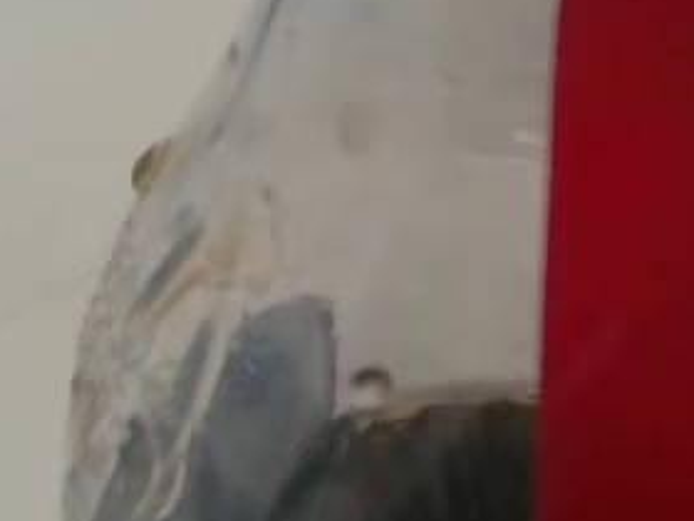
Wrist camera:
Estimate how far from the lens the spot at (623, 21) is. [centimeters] About 10.1 cm from the camera.
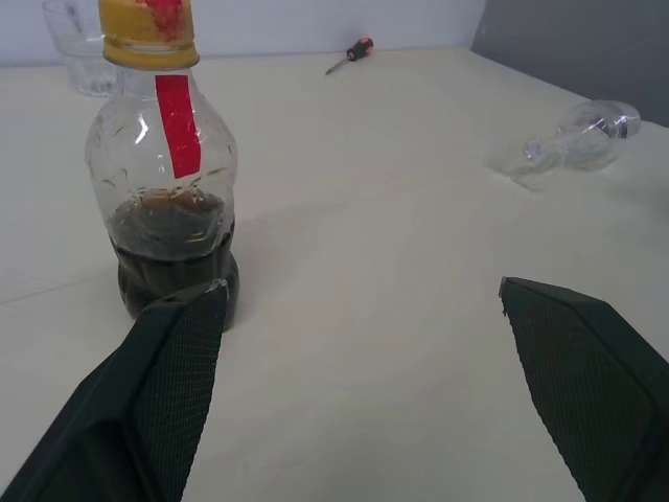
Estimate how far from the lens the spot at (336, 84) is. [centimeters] About 56.7 cm from the camera.
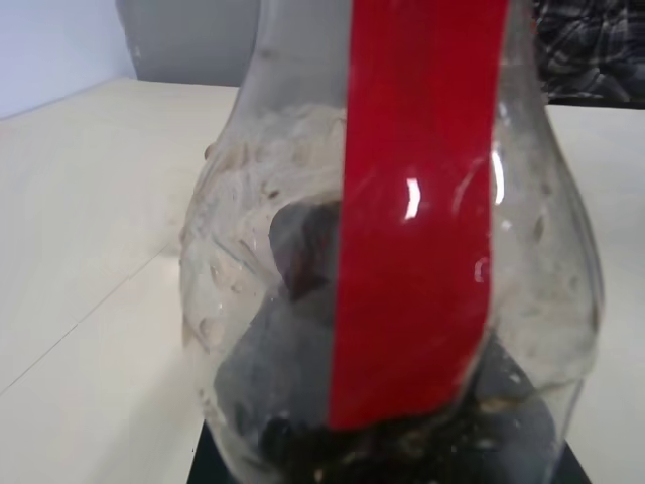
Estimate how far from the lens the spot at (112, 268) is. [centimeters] About 26.0 cm from the camera.
